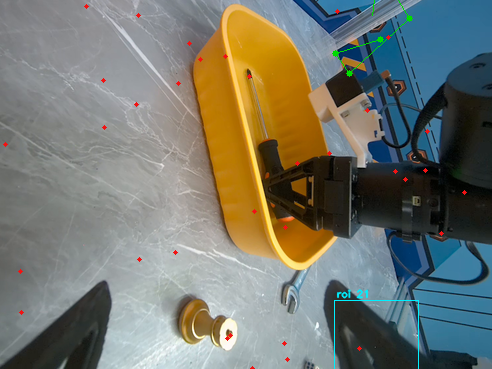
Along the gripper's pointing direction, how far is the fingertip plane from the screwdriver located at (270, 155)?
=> 20.3 cm
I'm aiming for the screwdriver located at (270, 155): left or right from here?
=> right
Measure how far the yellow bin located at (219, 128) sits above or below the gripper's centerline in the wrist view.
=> up 2.4 cm
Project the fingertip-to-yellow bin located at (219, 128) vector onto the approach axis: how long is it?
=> 14.5 cm
